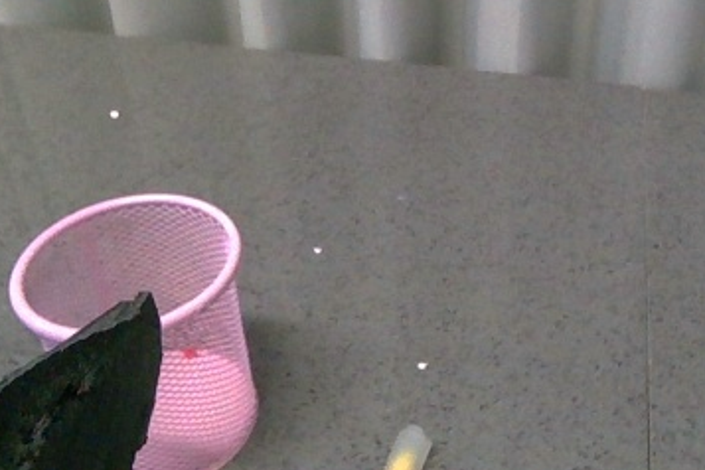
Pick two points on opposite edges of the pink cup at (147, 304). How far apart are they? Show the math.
True size: about 12.4 cm
Endpoints: (85, 208), (240, 445)
Size in pixels = sqrt((240 - 85)^2 + (445 - 208)^2) = 283 px
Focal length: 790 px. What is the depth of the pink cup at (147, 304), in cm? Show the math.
Depth = focal length * true size / size in pixels = 790 * 12.4 / 283 = 34.6 cm
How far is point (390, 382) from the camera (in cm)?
38.5
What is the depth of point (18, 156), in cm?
56.3
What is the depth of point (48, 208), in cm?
51.1
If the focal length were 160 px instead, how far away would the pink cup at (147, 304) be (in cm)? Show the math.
Depth = focal length * true size / size in pixels = 160 * 12.4 / 283 = 7.0 cm
